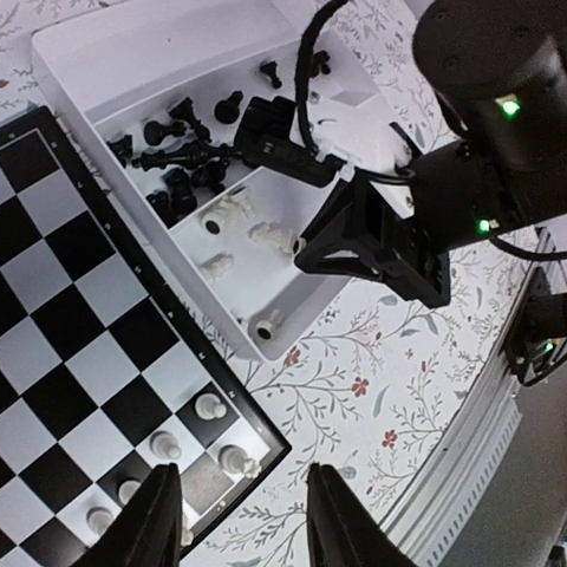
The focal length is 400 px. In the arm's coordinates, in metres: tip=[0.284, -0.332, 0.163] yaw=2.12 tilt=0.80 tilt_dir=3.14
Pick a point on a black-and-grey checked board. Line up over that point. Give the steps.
Black-and-grey checked board: pixel (36, 349)
Where the gripper would land: (129, 413)
Gap right in the picture: about -0.055 m
Gap up in the picture: about 0.035 m
Picture right, in the arm's axes = (cos(yaw), sin(yaw)) = (cos(2.12), sin(2.12)) = (-0.522, 0.853)
Picture up, in the arm's axes = (-sin(yaw), cos(yaw)) = (-0.853, -0.522)
Move = gap right * picture right + gap up * picture up = -0.055 * (-0.522, 0.853) + 0.035 * (-0.853, -0.522) = (-0.001, -0.065) m
Goal = tip + move = (0.284, -0.332) + (-0.001, -0.065) = (0.283, -0.397) m
Distance to move = sqrt((-0.001)^2 + (-0.065)^2) = 0.065 m
Lined up to begin with (within 0.02 m)? 0.065 >= 0.02, so no
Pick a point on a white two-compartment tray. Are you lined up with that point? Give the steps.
White two-compartment tray: pixel (117, 65)
Where the gripper would land: (129, 413)
Gap right in the picture: about -0.027 m
Gap up in the picture: about 0.242 m
Picture right, in the arm's axes = (cos(yaw), sin(yaw)) = (cos(2.12), sin(2.12)) = (-0.522, 0.853)
Picture up, in the arm's axes = (-sin(yaw), cos(yaw)) = (-0.853, -0.522)
Move = gap right * picture right + gap up * picture up = -0.027 * (-0.522, 0.853) + 0.242 * (-0.853, -0.522) = (-0.192, -0.149) m
Goal = tip + move = (0.284, -0.332) + (-0.192, -0.149) = (0.092, -0.481) m
Distance to move = sqrt((-0.192)^2 + (-0.149)^2) = 0.243 m
Lined up (within 0.02 m)? 0.243 >= 0.02, so no
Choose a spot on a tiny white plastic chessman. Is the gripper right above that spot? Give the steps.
Tiny white plastic chessman: pixel (235, 460)
Where the gripper would land: (129, 413)
Gap right in the picture: about 0.063 m
Gap up in the picture: about -0.030 m
Picture right, in the arm's axes = (cos(yaw), sin(yaw)) = (cos(2.12), sin(2.12)) = (-0.522, 0.853)
Picture up, in the arm's axes = (-sin(yaw), cos(yaw)) = (-0.853, -0.522)
Move = gap right * picture right + gap up * picture up = 0.063 * (-0.522, 0.853) + (-0.030) * (-0.853, -0.522) = (-0.007, 0.069) m
Goal = tip + move = (0.284, -0.332) + (-0.007, 0.069) = (0.277, -0.263) m
Distance to move = sqrt((-0.007)^2 + 0.069^2) = 0.069 m
Lined up (within 0.02 m)? 0.069 >= 0.02, so no
